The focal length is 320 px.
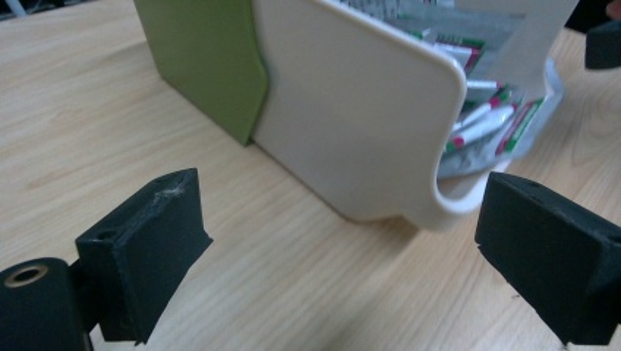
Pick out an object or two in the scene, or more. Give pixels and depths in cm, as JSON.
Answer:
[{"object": "box", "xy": [352, 110], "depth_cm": 13.0}]

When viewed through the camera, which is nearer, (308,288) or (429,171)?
(429,171)

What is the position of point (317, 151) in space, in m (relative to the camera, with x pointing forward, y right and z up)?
(0.168, 0.003, 0.013)

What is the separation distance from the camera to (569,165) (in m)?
0.227

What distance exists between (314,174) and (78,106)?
197 millimetres

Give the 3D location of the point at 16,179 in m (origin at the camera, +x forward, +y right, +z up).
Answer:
(0.195, -0.182, -0.002)

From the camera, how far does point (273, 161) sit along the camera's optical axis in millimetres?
215

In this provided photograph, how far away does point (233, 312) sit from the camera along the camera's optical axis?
15.1cm

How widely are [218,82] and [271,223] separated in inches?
3.63

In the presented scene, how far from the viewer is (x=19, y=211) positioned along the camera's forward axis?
0.180 metres

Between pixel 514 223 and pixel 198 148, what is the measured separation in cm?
19.4

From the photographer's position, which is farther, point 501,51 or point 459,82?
point 501,51

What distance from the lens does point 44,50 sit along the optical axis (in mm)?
289

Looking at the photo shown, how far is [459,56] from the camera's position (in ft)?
0.597

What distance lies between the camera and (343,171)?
161mm

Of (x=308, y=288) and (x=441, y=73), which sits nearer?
(x=441, y=73)

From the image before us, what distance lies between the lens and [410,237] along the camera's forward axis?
0.183 m

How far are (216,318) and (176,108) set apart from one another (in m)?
0.164
